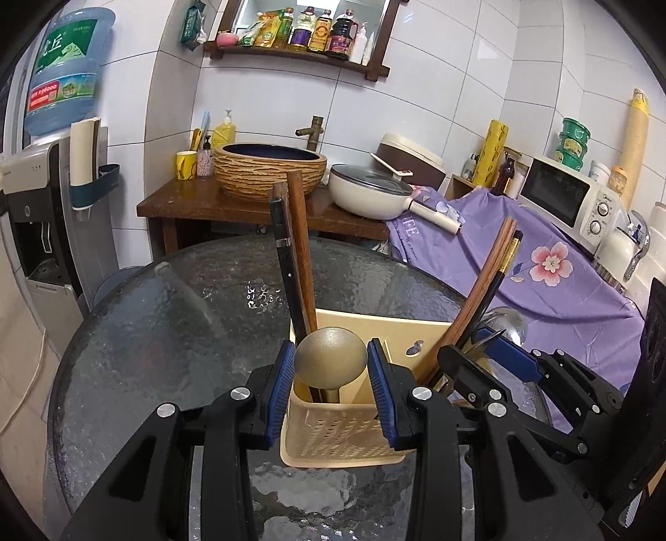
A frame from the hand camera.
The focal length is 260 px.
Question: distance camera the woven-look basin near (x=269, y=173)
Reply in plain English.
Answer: About 648 mm from the camera.

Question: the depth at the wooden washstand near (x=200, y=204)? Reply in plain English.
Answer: 652 mm from the camera.

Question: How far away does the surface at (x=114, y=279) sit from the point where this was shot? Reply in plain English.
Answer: It's roughly 651 mm from the lens.

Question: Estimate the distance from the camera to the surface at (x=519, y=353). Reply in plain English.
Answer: That's 129 mm.

